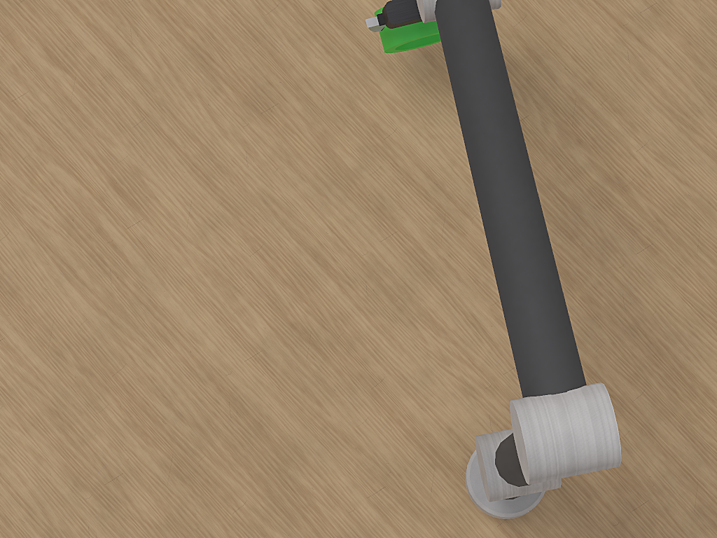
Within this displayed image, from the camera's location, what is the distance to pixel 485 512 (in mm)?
2165

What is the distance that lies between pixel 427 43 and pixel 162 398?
21.68 inches

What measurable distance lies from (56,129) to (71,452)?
1.379 feet

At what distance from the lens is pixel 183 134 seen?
7.505 feet

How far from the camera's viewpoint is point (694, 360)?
2219 millimetres

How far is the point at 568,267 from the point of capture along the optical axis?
7.370 feet

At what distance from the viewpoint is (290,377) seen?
7.276ft

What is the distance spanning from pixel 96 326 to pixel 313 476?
1.095 ft

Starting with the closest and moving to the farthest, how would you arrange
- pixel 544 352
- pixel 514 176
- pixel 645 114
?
pixel 544 352
pixel 514 176
pixel 645 114

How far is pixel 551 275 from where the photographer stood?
1.632 m

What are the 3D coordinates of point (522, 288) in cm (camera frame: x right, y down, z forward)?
(15.1, 1.8, 162.0)

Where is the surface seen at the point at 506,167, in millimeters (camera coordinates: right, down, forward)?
(142, -97, 1694)

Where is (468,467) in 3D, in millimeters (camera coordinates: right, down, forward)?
(134, 243, 2160)

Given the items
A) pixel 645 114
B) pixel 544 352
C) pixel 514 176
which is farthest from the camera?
pixel 645 114

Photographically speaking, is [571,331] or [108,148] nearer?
[571,331]

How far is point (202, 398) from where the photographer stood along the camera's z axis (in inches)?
87.11

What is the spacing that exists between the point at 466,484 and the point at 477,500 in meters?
0.026

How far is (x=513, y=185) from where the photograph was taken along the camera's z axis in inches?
66.24

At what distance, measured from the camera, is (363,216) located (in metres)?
2.262

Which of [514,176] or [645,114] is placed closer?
[514,176]

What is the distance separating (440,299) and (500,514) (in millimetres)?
284

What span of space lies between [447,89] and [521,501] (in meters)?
0.545
